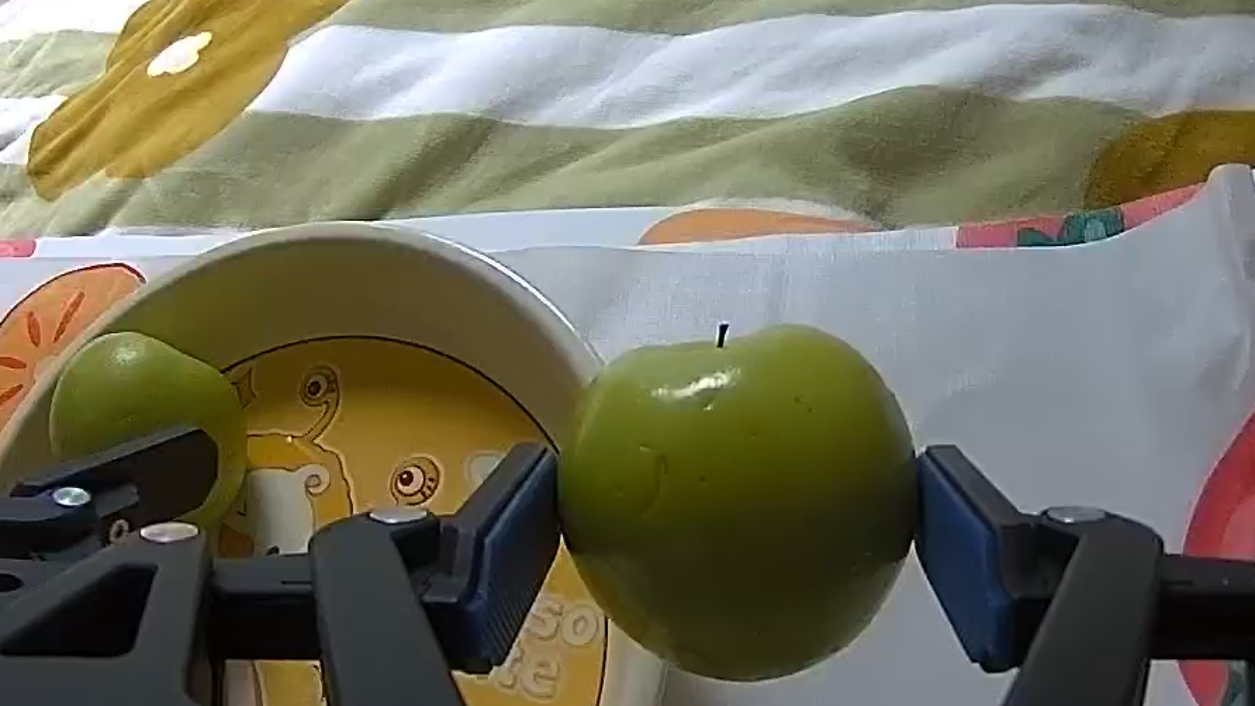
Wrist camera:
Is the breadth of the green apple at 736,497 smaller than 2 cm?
Nope
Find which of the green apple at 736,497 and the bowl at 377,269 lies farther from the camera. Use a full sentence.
As for the green apple at 736,497 and the bowl at 377,269, the farther away is the bowl.
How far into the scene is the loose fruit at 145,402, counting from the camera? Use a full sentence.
Looking through the camera, the loose fruit at 145,402 is about 21.5 cm away.
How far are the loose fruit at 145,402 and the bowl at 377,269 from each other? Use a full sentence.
The direct distance between the loose fruit at 145,402 and the bowl at 377,269 works out to 6.9 cm.
